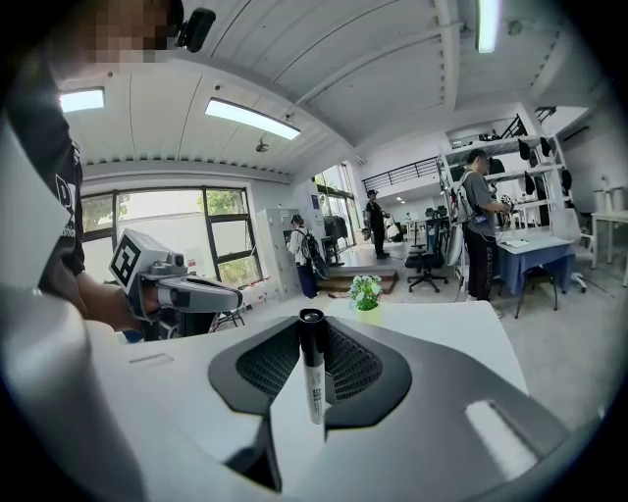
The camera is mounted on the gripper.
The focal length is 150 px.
Distance of point (341, 310) from the lens, in m?
about 0.65 meters
Find the distance between point (305, 173) and the camera. Report lengths in m.
about 3.47 meters
Judge whether point (325, 282) lies more than 2 meters away from the camera. (yes/no)
yes
What depth would a depth sensor at the camera report for point (285, 257), in m?
about 2.97 meters
Would point (328, 223) be farther from the viewpoint than point (292, 185)? (yes/no)
yes
Now find how far point (285, 257) is from point (328, 223). Report lengths in m.
about 1.98 meters
